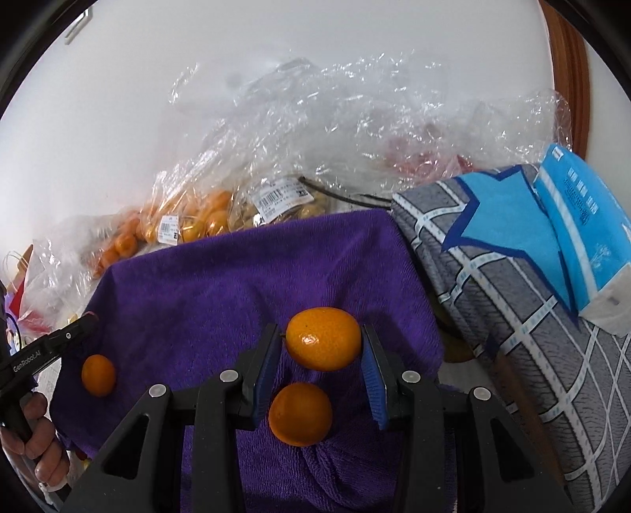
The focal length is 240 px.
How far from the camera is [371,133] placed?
0.796 feet

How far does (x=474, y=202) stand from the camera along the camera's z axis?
143 millimetres

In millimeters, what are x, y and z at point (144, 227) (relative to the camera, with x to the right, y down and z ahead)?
(-272, -64, 300)

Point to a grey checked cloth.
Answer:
[532,334]

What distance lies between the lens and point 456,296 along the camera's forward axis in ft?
0.400

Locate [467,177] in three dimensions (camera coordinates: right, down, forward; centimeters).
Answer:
(11.9, -7.4, 16.1)

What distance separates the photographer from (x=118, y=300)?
21.3cm

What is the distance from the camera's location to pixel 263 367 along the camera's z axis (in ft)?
0.272

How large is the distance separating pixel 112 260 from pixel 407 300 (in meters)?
0.412

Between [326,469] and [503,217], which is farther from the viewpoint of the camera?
[503,217]

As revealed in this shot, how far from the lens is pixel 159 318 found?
0.190 meters

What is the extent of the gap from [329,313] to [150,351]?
0.555 ft

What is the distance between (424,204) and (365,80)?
0.661ft

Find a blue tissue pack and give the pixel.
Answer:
[579, 228]

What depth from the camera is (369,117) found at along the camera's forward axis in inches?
9.41

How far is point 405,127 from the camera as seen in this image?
0.761 feet

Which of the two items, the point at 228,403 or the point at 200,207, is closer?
the point at 228,403

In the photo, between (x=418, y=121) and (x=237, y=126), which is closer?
(x=418, y=121)

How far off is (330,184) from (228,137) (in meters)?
0.163

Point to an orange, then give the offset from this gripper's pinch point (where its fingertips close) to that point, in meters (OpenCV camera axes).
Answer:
(323, 337), offset (0.000, -0.006, -0.027)
